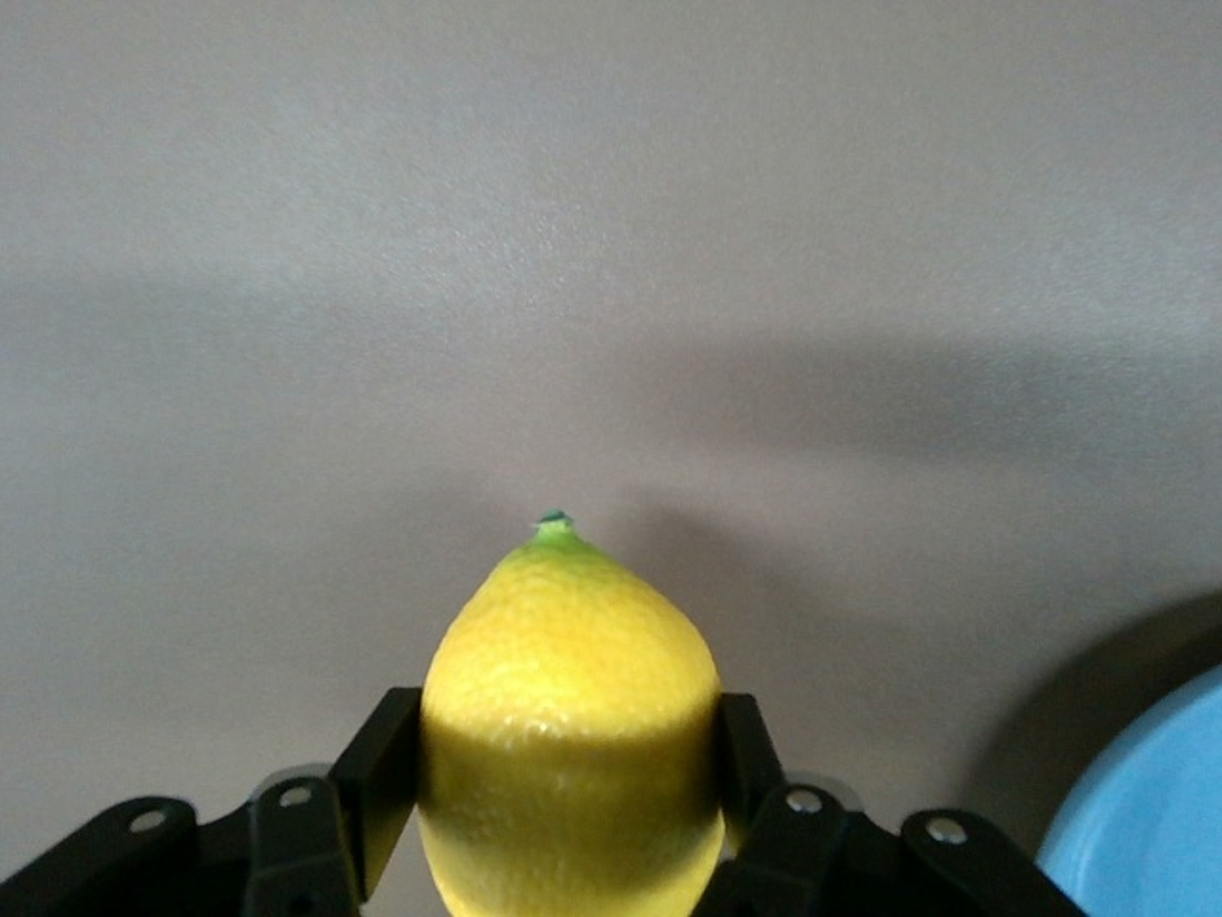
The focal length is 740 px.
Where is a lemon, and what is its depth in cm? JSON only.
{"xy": [575, 686], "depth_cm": 14.0}
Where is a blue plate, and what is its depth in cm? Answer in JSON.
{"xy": [1131, 849], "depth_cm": 21.0}
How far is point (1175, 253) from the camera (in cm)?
18.7
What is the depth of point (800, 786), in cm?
11.8
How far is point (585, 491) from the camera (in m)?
0.213
